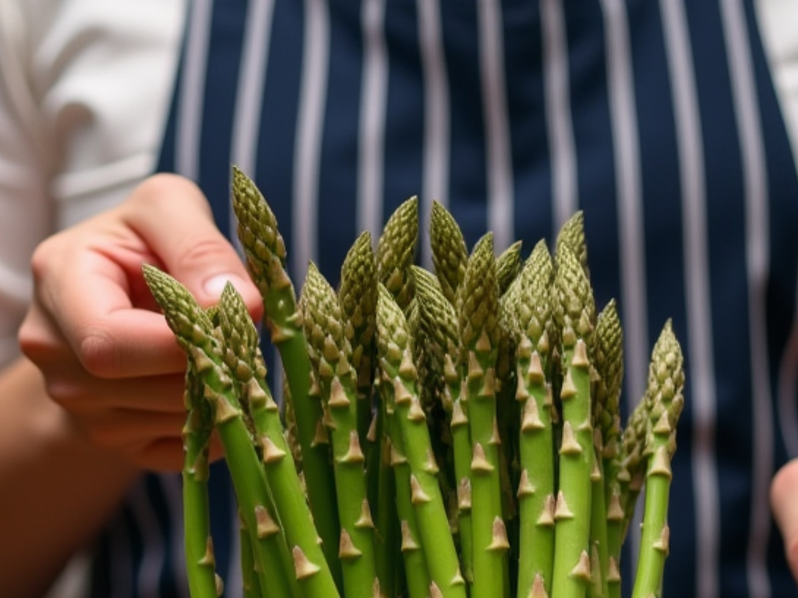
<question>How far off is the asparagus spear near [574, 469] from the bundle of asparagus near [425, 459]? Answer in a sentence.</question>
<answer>The distance is about 0.048 m.</answer>
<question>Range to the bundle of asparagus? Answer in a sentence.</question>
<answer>I'd say 0.958 m.</answer>
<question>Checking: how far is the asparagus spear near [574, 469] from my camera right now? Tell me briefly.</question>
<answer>0.964 m.</answer>
